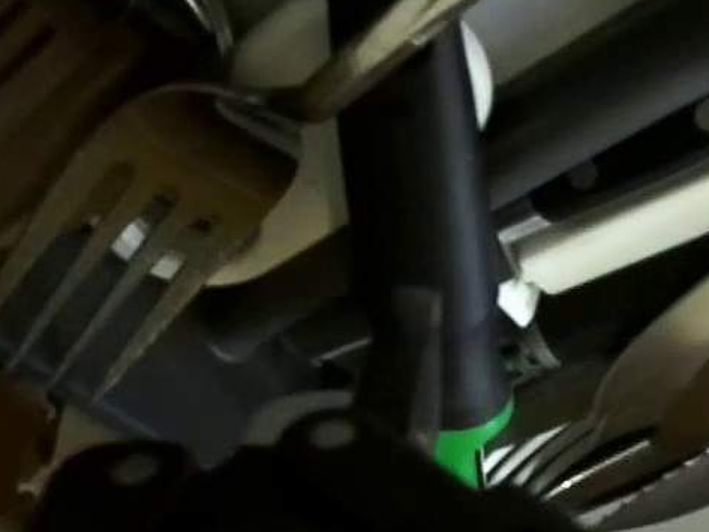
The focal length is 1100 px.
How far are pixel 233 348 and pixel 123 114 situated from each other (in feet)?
0.262

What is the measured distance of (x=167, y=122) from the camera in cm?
21.5

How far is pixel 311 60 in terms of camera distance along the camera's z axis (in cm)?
20.8

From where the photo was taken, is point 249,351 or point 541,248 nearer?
point 541,248

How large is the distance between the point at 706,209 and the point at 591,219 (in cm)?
2.5

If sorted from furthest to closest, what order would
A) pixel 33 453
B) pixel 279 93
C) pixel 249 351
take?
pixel 249 351
pixel 33 453
pixel 279 93

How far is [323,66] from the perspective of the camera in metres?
0.198

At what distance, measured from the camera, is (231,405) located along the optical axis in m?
0.276

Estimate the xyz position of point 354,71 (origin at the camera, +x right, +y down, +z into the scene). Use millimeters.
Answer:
(0, -35, 195)

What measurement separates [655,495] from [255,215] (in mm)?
134

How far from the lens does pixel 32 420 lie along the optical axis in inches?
10.04

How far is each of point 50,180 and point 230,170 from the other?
0.113 feet

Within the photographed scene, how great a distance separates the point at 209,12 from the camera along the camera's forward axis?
0.209m

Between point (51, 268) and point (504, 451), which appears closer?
point (51, 268)

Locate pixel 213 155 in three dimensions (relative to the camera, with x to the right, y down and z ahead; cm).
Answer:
(-2.7, -2.2, 22.1)

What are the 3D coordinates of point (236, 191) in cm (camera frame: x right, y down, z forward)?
(-2.3, -1.5, 22.8)

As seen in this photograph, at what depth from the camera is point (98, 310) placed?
23.9cm

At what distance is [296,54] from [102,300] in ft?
0.226

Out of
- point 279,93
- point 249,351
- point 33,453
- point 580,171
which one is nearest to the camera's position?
point 279,93

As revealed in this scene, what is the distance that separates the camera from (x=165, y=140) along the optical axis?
0.218m

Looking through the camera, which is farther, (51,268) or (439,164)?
(51,268)

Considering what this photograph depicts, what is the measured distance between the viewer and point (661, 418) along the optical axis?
0.872 feet

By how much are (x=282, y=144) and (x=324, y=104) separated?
17 mm
